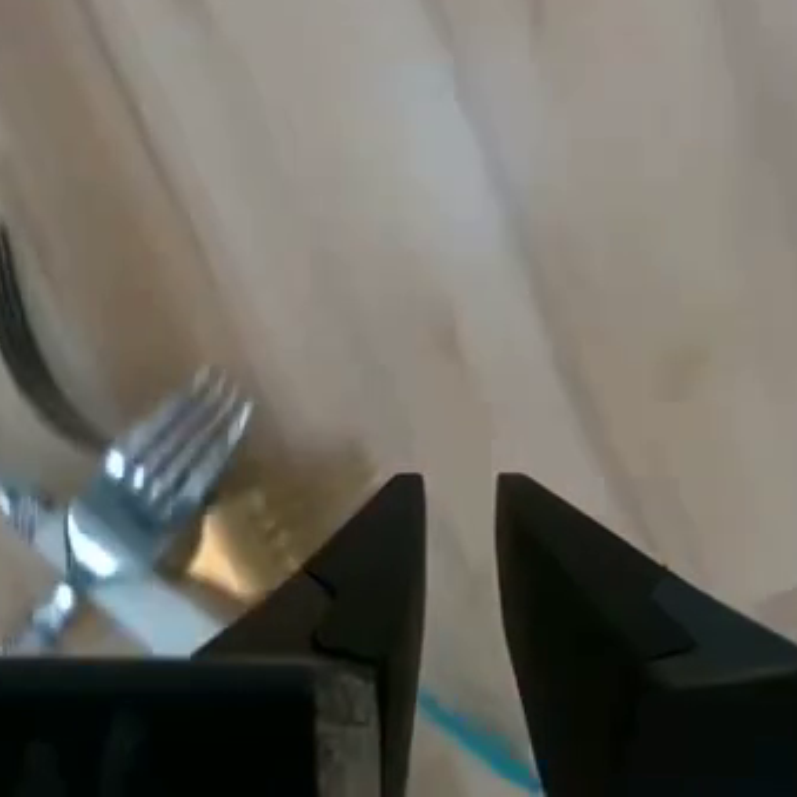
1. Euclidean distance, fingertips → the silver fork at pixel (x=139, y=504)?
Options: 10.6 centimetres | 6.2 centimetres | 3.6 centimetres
10.6 centimetres
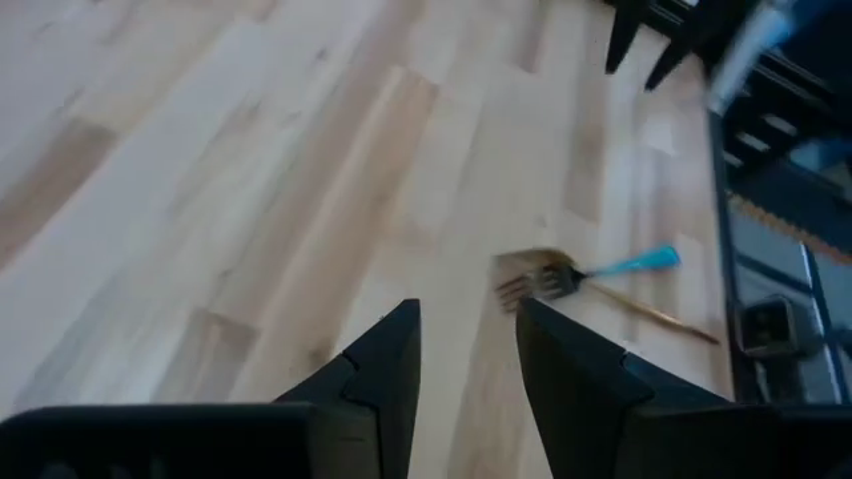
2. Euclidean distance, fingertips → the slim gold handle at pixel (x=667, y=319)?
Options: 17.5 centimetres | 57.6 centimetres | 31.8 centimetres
31.8 centimetres
